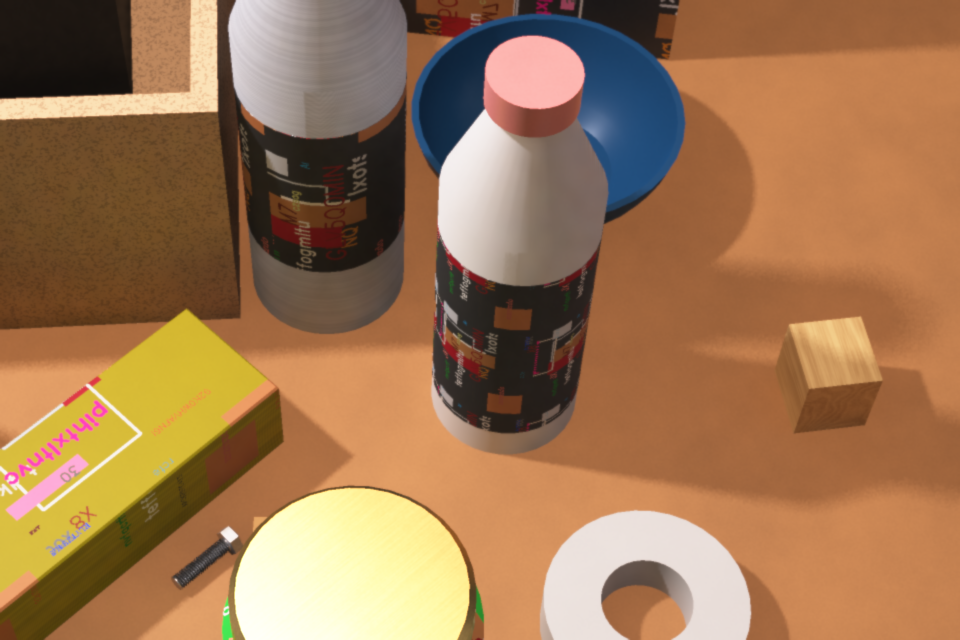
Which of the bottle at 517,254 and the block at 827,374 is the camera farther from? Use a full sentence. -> From the camera's viewpoint, the farther of the bottle at 517,254 and the block at 827,374 is the block.
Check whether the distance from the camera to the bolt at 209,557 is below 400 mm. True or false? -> false
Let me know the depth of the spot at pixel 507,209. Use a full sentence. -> Looking through the camera, the spot at pixel 507,209 is about 567 mm away.
